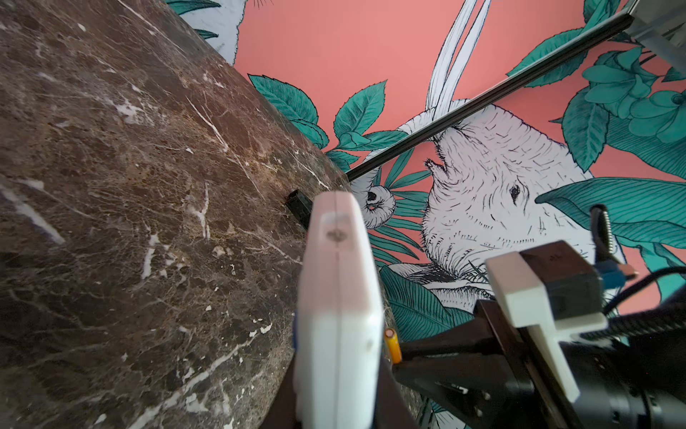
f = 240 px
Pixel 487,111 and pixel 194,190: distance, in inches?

It comes to 37.2 inches.

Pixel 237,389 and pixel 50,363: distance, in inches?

It comes to 5.4 inches.

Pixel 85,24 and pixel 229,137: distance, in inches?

It comes to 6.9 inches.

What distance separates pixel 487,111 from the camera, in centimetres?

84.3 centimetres or so.

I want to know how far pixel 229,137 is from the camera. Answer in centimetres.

37.6 centimetres from the camera.

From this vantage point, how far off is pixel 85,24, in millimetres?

242 millimetres from the camera.

